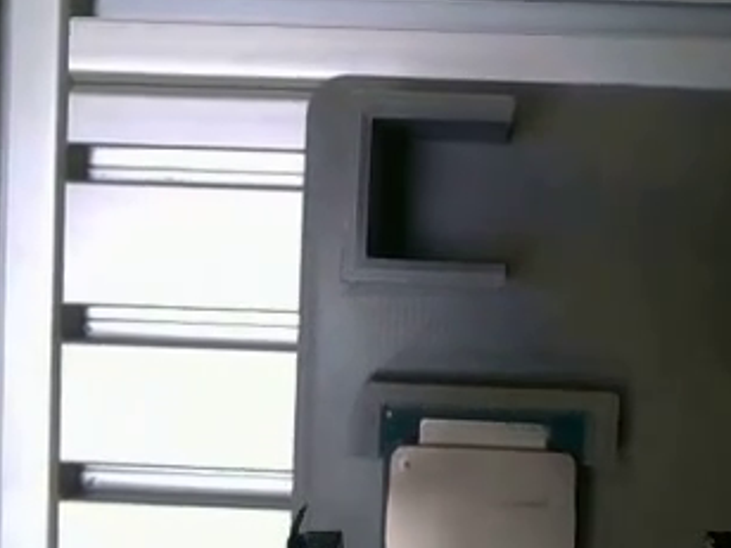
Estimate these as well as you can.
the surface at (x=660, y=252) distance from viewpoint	21.7 cm.
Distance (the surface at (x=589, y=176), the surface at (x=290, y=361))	8.5 cm.
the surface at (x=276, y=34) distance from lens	23.1 cm.
